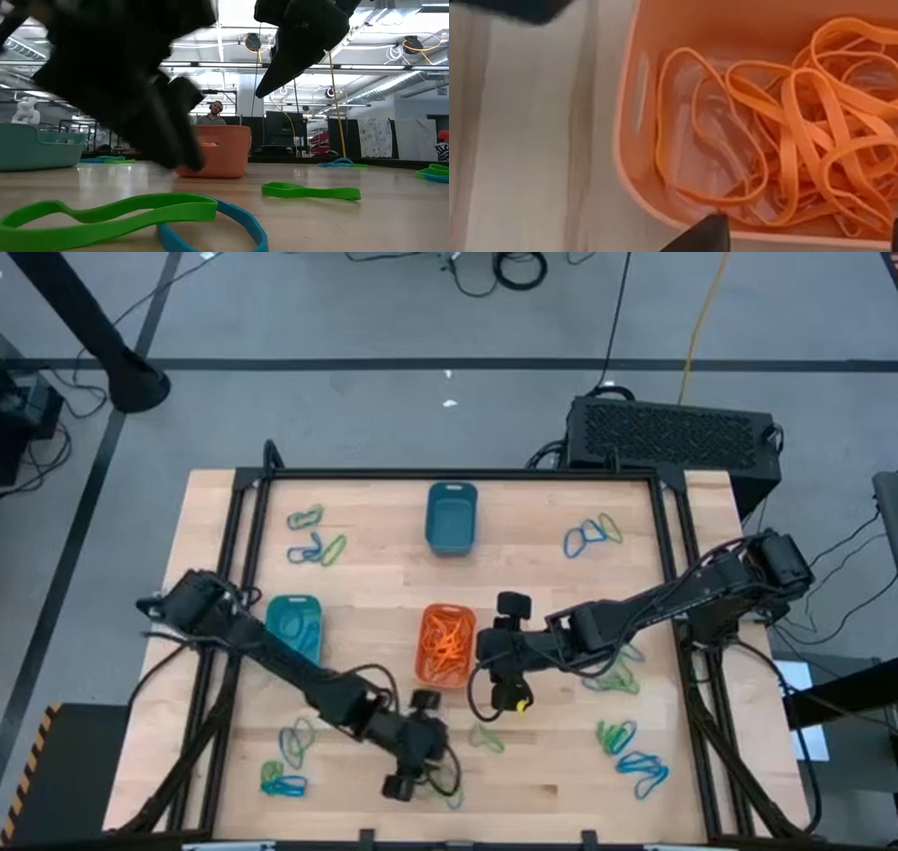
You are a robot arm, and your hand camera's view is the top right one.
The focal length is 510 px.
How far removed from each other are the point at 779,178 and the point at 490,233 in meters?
0.118

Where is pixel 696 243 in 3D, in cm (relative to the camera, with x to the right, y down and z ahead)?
(0.4, 2.0, 8.6)

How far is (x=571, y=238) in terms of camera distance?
214 mm

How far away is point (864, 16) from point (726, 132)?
7.7 centimetres

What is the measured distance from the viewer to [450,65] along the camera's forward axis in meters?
0.244

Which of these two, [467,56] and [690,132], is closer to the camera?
[690,132]

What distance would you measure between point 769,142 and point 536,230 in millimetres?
102

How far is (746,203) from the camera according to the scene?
19.8cm

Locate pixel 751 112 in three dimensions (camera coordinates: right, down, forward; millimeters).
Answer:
(33, -6, 211)

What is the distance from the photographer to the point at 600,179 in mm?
223

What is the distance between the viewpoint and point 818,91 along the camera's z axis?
0.195m

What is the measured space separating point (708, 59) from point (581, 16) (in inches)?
2.58

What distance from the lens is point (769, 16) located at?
8.35 inches

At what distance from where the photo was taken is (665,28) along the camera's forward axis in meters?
0.207

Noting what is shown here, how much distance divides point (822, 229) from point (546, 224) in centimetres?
11.4

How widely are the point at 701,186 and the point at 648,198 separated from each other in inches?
1.96

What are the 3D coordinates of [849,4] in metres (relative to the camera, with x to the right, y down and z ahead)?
(0.071, -0.050, 0.199)

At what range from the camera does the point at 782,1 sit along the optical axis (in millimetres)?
204

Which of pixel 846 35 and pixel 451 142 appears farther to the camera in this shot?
pixel 451 142

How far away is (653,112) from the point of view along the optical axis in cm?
21.2
